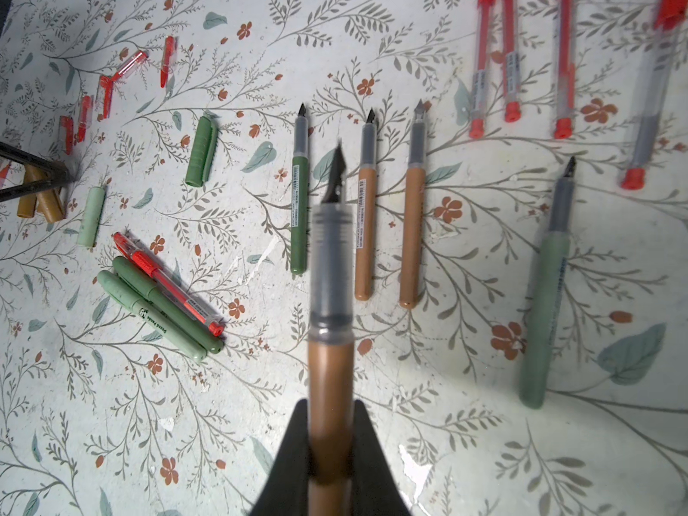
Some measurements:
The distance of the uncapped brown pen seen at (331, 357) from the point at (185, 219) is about 9.2 in.
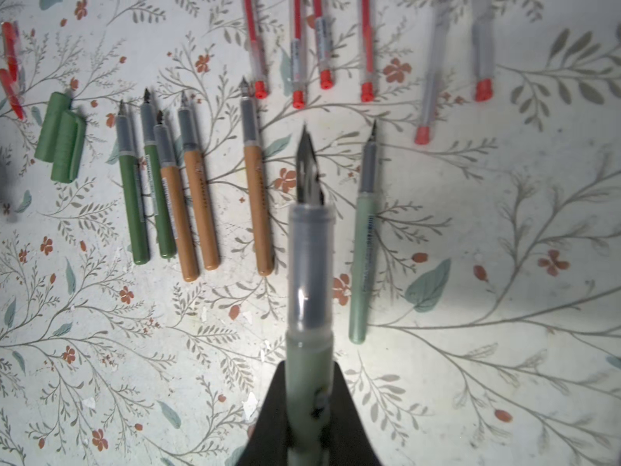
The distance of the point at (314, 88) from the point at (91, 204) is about 8.4 in.
